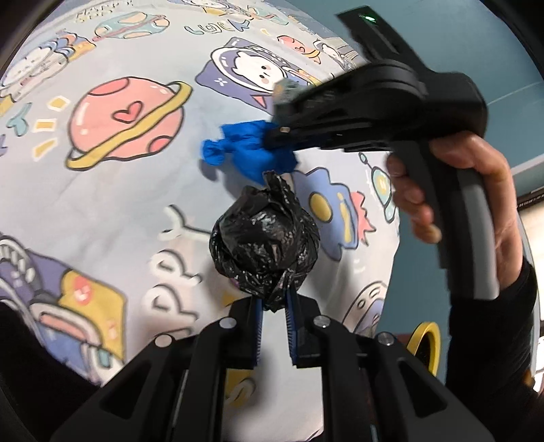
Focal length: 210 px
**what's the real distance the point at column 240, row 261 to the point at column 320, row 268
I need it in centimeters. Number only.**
18.1

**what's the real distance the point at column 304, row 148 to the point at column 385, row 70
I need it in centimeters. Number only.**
12.2

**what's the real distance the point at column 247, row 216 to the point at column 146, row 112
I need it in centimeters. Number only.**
21.1

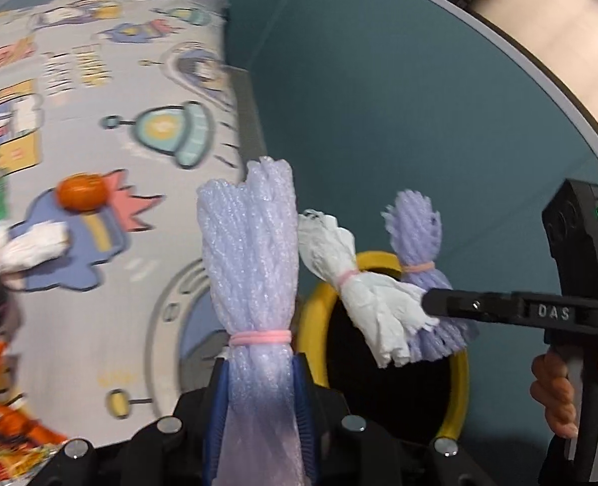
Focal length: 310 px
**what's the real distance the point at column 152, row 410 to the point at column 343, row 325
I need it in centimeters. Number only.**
21.6

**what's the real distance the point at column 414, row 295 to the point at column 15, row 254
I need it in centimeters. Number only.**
35.2

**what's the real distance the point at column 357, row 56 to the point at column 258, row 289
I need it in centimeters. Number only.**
86.1

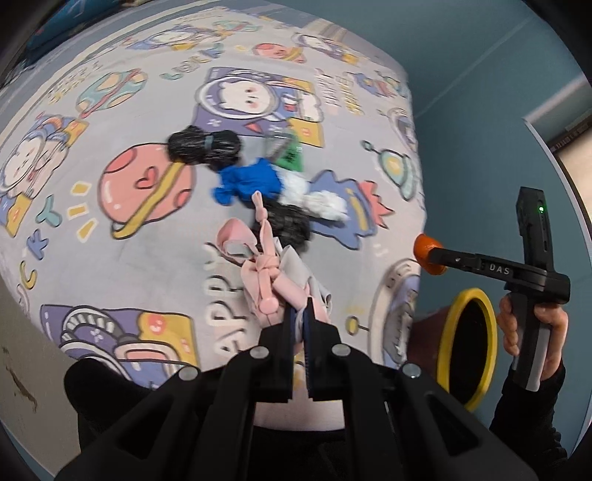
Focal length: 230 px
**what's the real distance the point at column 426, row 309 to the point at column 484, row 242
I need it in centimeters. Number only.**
32.8

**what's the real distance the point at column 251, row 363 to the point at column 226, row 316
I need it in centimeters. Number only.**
18.6

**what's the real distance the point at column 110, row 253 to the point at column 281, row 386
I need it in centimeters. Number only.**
27.1

